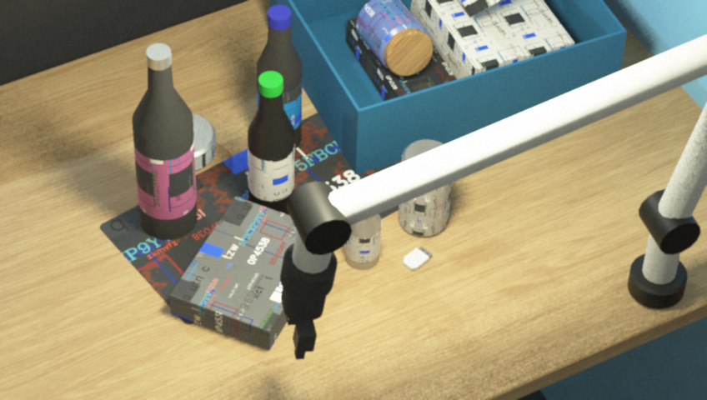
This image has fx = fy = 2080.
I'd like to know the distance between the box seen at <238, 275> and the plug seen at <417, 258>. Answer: 0.8ft
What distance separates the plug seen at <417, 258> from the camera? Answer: 8.8ft
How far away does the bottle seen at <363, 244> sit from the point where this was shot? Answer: 8.7ft
